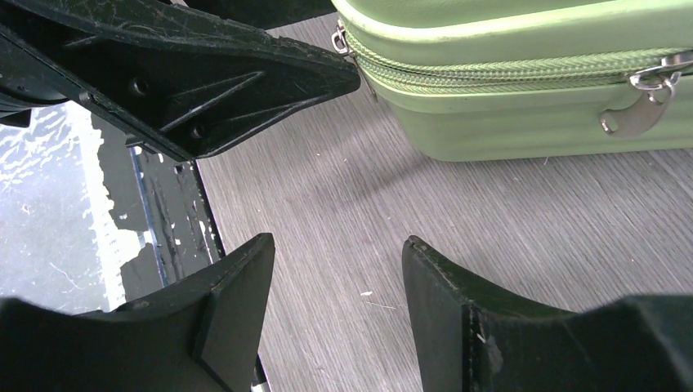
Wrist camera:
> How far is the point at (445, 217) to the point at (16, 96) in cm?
around 22.9 centimeters
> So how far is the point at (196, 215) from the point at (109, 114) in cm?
around 19.2 centimeters
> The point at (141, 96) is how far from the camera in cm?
around 13.1 centimeters
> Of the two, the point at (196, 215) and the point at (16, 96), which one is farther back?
the point at (196, 215)
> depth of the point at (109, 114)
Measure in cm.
around 12.9 centimeters
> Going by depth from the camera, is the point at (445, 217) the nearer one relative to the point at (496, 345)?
no
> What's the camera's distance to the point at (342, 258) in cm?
around 25.5 centimeters
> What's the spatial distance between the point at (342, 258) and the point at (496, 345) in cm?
around 19.7 centimeters
